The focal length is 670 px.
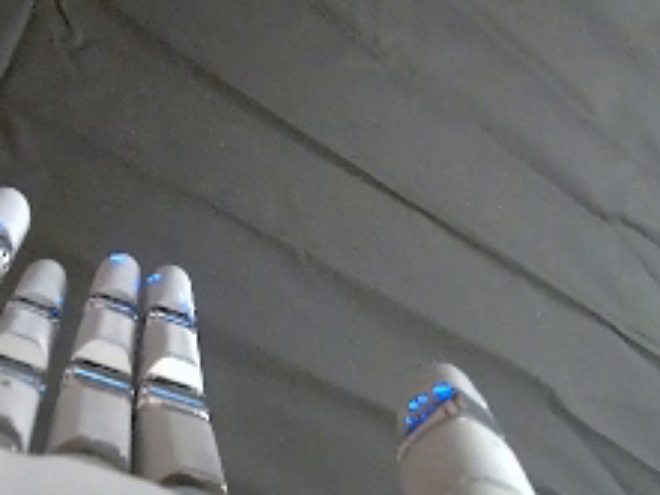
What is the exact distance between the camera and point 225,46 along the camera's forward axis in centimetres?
57.2

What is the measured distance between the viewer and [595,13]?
744mm

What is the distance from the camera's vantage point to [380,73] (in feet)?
2.079

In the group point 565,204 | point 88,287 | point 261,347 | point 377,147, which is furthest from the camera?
point 565,204

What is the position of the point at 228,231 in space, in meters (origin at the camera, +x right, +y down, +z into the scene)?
(-0.088, -0.012, 0.556)

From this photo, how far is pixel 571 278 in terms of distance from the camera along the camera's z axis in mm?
705

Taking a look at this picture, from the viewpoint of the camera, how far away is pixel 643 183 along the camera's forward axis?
0.753 meters

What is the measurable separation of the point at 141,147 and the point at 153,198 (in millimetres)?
39

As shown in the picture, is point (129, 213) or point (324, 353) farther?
point (324, 353)

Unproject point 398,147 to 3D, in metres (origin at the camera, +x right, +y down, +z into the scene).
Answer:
(0.055, -0.081, 0.635)

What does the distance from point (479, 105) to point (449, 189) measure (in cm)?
8.1

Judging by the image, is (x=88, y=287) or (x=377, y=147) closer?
(x=88, y=287)

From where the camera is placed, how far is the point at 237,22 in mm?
578

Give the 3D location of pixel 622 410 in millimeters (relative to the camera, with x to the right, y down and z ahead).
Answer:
(275, 150, 717)

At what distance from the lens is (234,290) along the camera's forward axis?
553mm

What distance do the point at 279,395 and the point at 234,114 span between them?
0.223 metres

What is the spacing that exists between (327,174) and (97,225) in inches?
8.08

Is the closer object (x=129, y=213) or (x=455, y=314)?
(x=129, y=213)

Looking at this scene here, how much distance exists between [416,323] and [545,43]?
0.944 feet

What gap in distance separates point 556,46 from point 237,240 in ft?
1.224

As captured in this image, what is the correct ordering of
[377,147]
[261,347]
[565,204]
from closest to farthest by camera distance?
[261,347] < [377,147] < [565,204]

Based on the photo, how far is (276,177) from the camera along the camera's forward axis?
1.903 feet

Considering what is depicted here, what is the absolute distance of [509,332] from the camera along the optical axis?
66.8 cm
